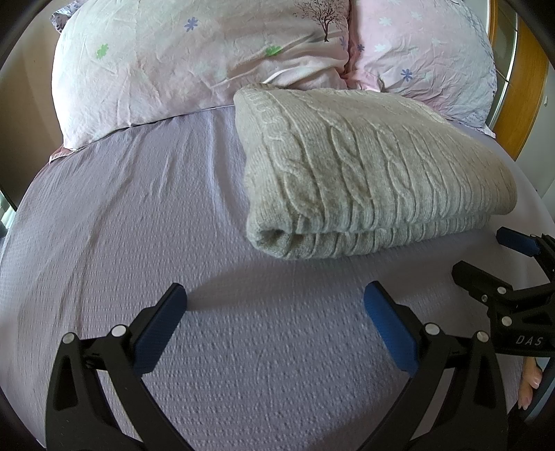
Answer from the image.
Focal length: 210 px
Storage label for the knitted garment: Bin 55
(1) distance camera point column 273, row 138
Solution: Estimated at 10.7 centimeters.
(2) The lilac bedsheet at column 173, row 215 vs point column 344, row 125, which is nearer the lens?
Solution: Point column 344, row 125, it seems.
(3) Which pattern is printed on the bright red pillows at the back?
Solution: The pillows are pale, not bright red.
(4) What's the camera depth reading for point column 151, row 377?
Solution: 7.8 centimeters, roughly.
(5) For this image, is point column 383, row 396 less than 20 centimeters away from the camera? (yes/no)
Solution: Yes.
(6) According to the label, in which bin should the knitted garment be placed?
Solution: Bin 55
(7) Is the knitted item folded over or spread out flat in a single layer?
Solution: The knitted item is folded over.
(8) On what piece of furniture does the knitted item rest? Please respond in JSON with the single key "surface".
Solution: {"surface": "bed"}
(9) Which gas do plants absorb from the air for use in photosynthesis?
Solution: Plants absorb carbon dioxide for photosynthesis.
